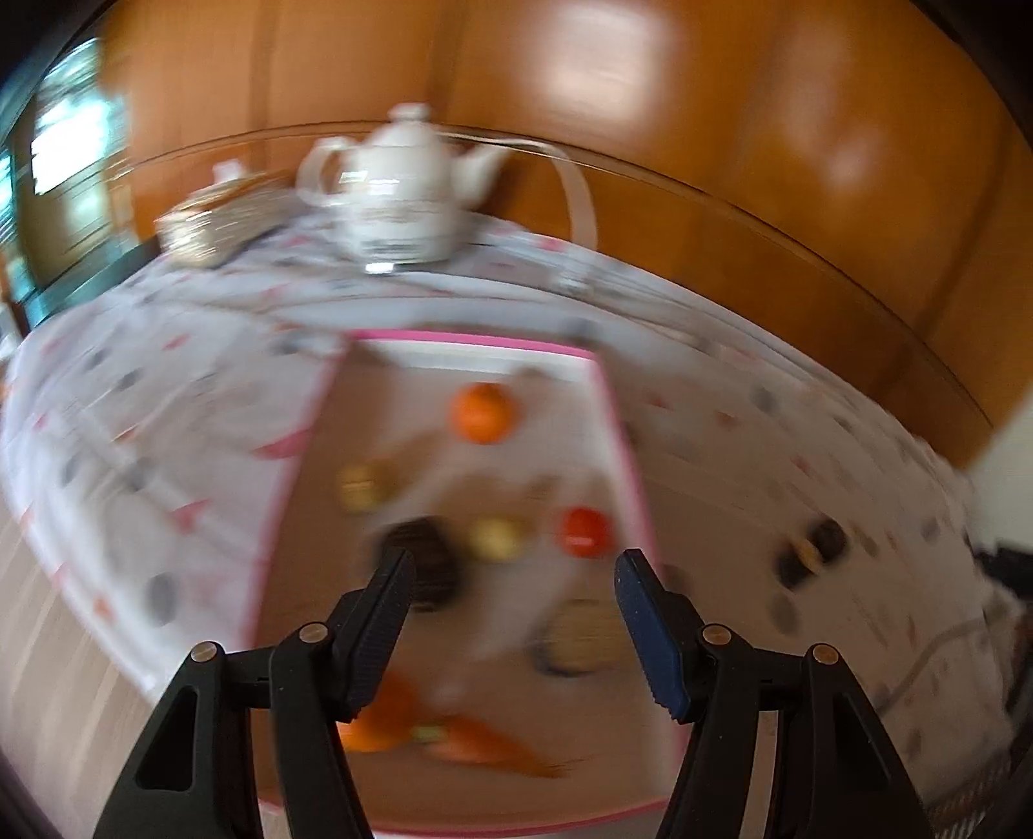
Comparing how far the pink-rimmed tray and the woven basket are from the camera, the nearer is the pink-rimmed tray.
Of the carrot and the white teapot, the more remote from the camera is the white teapot.
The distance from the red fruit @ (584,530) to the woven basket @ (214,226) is 0.566 m.
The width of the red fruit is 0.030 m.
